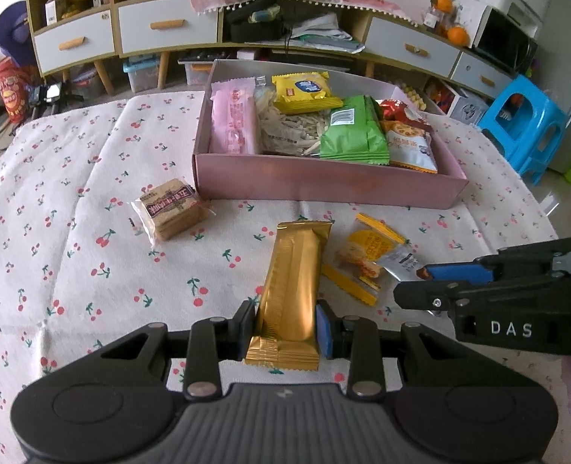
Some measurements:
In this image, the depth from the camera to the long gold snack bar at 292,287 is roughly 14.6cm.
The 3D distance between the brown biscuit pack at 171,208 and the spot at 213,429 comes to 16.1cm.
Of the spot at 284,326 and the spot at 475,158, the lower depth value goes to the spot at 284,326.
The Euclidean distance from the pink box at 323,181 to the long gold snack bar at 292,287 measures 9.8cm.
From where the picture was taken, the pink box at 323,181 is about 21.2cm away.
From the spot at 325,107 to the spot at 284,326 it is 19.6cm.
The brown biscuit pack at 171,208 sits 18.1cm from the camera.
